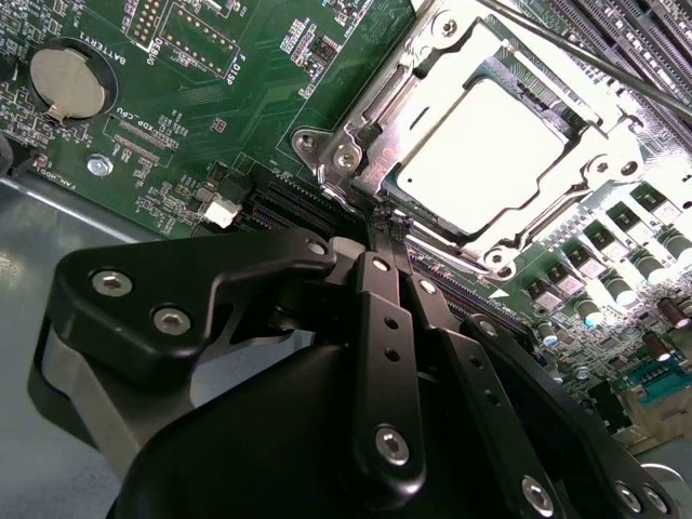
From the camera, how far is the green motherboard at (227, 120)?
1. 63 millimetres
2. 134 millimetres
3. 30 millimetres
4. 14 millimetres

2.

Which object lies further away from the lens, the cpu cover at (433, 60) or the surface at (593, 212)?
1. the surface at (593, 212)
2. the cpu cover at (433, 60)

1.

distance from camera to the surface at (112, 356)?
1. 69 millimetres
2. 33 millimetres

1.

depth from camera for the surface at (293, 250)
1. 108 millimetres
2. 67 millimetres

1.

Depth to the surface at (378, 308), please.
1. 98 millimetres
2. 66 millimetres

1.

Any idea how far the surface at (593, 212) is from the cpu cover at (433, 60)?
1. 128 millimetres
2. 85 millimetres

2.

Depth of the surface at (230, 170) from the viewer?
1. 647 millimetres
2. 305 millimetres
3. 1370 millimetres
4. 144 millimetres

4.

Please compute the straight-line distance between the green motherboard at (227, 120) and the surface at (230, 170). In mm, please.

17 millimetres

